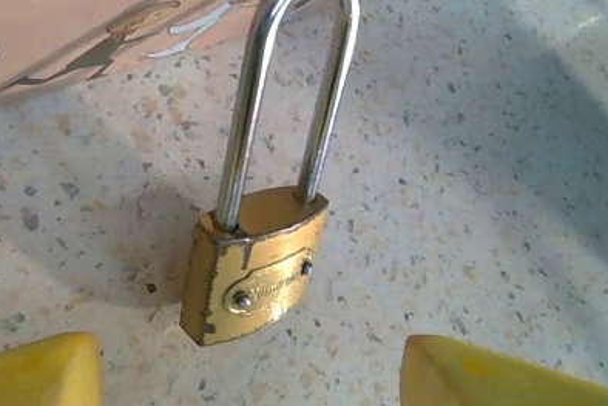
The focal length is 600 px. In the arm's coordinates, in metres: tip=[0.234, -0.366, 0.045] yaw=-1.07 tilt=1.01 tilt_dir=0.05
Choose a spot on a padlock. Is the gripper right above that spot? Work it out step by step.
Padlock: at (255, 275)
Going straight down, the gripper lands at: (157, 373)
Error right in the image: about 0.008 m
Error up in the image: about 0.016 m
Image right, in the arm's axes = (cos(yaw), sin(yaw)) = (cos(-1.07), sin(-1.07)) = (0.480, -0.877)
Image up, in the arm's axes = (-sin(yaw), cos(yaw)) = (0.877, 0.480)
Move = error right * image right + error up * image up = 0.008 * (0.480, -0.877) + 0.016 * (0.877, 0.480) = (0.018, 0.001) m
Goal = tip + move = (0.234, -0.366) + (0.018, 0.001) = (0.252, -0.365) m
Distance to move = sqrt(0.018^2 + 0.001^2) = 0.018 m
Lined up (within 0.02 m)? 0.018 < 0.02, so yes
